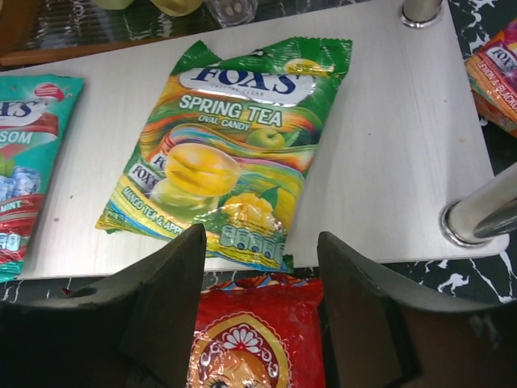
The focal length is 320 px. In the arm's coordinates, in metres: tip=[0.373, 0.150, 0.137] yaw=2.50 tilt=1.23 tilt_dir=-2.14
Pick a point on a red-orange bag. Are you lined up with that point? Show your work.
Red-orange bag: pixel (497, 73)
Going straight down, the gripper lands at: (269, 249)
Offset right in the image ≈ 0.171 m
Offset up in the image ≈ 0.140 m
Image right, in the arm's axes = (cos(yaw), sin(yaw)) = (cos(2.50), sin(2.50)) = (-0.801, 0.598)
Image up, in the arm's axes = (-sin(yaw), cos(yaw)) = (-0.598, -0.801)
Move = offset right * image right + offset up * image up = 0.171 * (-0.801, 0.598) + 0.140 * (-0.598, -0.801) = (-0.221, -0.010) m
New position = tip + move = (0.373, 0.150) + (-0.221, -0.010) = (0.152, 0.140) m
Length of the move = sqrt((-0.221)^2 + (-0.010)^2) = 0.221 m
Lined up (within 0.02 m)? 0.221 >= 0.02, so no
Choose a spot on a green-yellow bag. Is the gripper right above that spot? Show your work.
Green-yellow bag: pixel (226, 153)
Going straight down, the gripper lands at: (269, 249)
Offset right in the image ≈ -0.025 m
Offset up in the image ≈ 0.059 m
Image right, in the arm's axes = (cos(yaw), sin(yaw)) = (cos(2.50), sin(2.50)) = (-0.801, 0.598)
Image up, in the arm's axes = (-sin(yaw), cos(yaw)) = (-0.598, -0.801)
Move = offset right * image right + offset up * image up = -0.025 * (-0.801, 0.598) + 0.059 * (-0.598, -0.801) = (-0.015, -0.062) m
New position = tip + move = (0.373, 0.150) + (-0.015, -0.062) = (0.358, 0.088) m
Length of the move = sqrt((-0.015)^2 + (-0.062)^2) = 0.064 m
Lined up (within 0.02 m)? 0.064 >= 0.02, so no
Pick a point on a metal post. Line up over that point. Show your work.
Metal post: pixel (477, 214)
Going straight down, the gripper lands at: (269, 249)
Offset right in the image ≈ 0.106 m
Offset up in the image ≈ 0.012 m
Image right, in the arm's axes = (cos(yaw), sin(yaw)) = (cos(2.50), sin(2.50)) = (-0.801, 0.598)
Image up, in the arm's axes = (-sin(yaw), cos(yaw)) = (-0.598, -0.801)
Move = offset right * image right + offset up * image up = 0.106 * (-0.801, 0.598) + 0.012 * (-0.598, -0.801) = (-0.092, 0.054) m
New position = tip + move = (0.373, 0.150) + (-0.092, 0.054) = (0.281, 0.204) m
Length of the move = sqrt((-0.092)^2 + 0.054^2) = 0.107 m
Lined up before the move (within 0.02 m)? 0.107 >= 0.02, so no
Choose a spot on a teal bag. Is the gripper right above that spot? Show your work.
Teal bag: pixel (24, 162)
Going straight down, the gripper lands at: (269, 249)
Offset right in the image ≈ -0.191 m
Offset up in the image ≈ 0.077 m
Image right, in the arm's axes = (cos(yaw), sin(yaw)) = (cos(2.50), sin(2.50)) = (-0.801, 0.598)
Image up, in the arm's axes = (-sin(yaw), cos(yaw)) = (-0.598, -0.801)
Move = offset right * image right + offset up * image up = -0.191 * (-0.801, 0.598) + 0.077 * (-0.598, -0.801) = (0.107, -0.176) m
New position = tip + move = (0.373, 0.150) + (0.107, -0.176) = (0.480, -0.026) m
Length of the move = sqrt(0.107^2 + (-0.176)^2) = 0.206 m
Lined up (within 0.02 m)? 0.206 >= 0.02, so no
